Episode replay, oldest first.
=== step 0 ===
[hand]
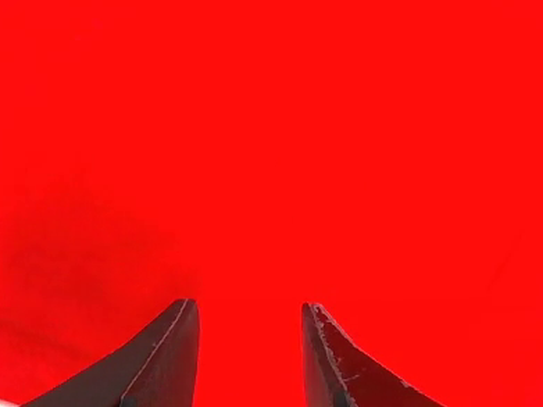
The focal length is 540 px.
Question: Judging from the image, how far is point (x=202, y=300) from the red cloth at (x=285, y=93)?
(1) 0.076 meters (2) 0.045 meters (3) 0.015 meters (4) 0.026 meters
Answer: (1)

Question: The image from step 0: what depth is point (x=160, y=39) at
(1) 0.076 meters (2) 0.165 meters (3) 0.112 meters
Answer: (2)

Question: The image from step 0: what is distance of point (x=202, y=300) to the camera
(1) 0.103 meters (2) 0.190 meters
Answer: (2)

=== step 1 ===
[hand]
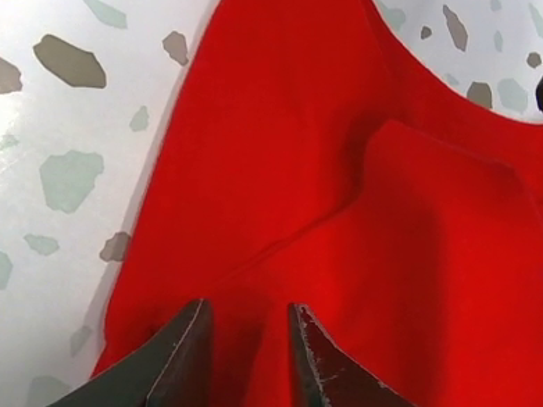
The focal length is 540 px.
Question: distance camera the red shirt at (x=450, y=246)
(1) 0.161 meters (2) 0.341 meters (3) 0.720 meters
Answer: (1)

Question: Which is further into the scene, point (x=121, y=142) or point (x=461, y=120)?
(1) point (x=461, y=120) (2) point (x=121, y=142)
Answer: (1)

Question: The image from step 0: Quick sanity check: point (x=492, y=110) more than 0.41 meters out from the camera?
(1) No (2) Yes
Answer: (1)

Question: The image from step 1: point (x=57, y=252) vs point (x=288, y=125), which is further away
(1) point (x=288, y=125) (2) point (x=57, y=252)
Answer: (1)

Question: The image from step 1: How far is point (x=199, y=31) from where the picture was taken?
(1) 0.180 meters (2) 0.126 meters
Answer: (1)

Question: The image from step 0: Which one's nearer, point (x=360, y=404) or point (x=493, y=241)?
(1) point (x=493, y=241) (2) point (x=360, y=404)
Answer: (2)

